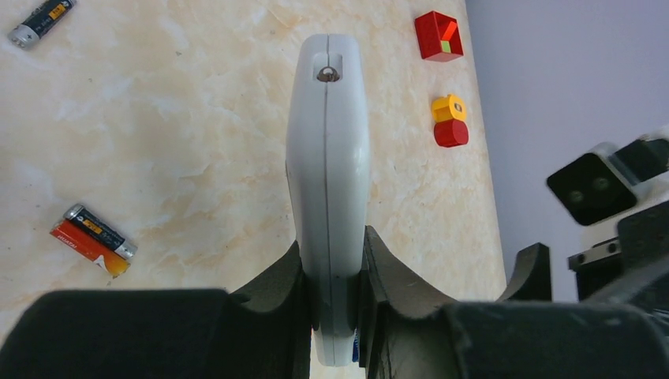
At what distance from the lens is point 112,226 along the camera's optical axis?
0.680 ft

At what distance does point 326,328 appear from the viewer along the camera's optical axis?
10.5cm

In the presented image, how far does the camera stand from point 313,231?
3.07 inches

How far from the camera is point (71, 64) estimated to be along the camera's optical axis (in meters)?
0.201

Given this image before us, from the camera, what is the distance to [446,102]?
1.765 ft

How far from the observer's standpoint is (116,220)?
0.209 m

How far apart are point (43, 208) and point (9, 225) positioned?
16 mm

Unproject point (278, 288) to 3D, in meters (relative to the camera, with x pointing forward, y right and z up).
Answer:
(0.085, -0.015, -0.025)

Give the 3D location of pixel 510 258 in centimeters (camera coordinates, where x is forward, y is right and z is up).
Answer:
(77.6, 38.9, -15.8)

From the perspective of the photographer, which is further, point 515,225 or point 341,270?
point 515,225

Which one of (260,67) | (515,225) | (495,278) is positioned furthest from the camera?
(515,225)

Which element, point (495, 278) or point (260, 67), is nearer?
point (260, 67)

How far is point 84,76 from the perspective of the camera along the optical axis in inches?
8.05

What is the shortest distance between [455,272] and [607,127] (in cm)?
42.0

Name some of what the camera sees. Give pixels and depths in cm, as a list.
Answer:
- red battery [84, 243]: 18.9 cm
- white remote control [327, 150]: 6.6 cm

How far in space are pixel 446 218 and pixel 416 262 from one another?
0.121 meters

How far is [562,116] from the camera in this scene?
0.689 m

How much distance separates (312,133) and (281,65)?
0.282 m
